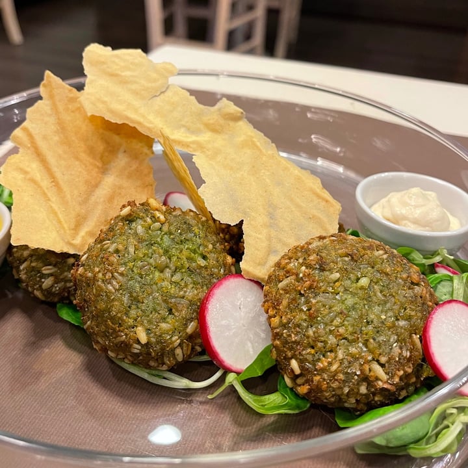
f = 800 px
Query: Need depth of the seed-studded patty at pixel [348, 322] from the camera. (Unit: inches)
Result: Depth: 10.6 inches.
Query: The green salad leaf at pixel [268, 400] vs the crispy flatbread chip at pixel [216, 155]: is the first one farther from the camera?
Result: no
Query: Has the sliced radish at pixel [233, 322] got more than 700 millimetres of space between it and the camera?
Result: no
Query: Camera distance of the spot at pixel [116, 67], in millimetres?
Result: That's 357 millimetres.
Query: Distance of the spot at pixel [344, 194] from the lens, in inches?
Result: The camera is 15.5 inches from the spot at pixel [344, 194].
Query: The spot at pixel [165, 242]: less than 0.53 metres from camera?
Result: yes
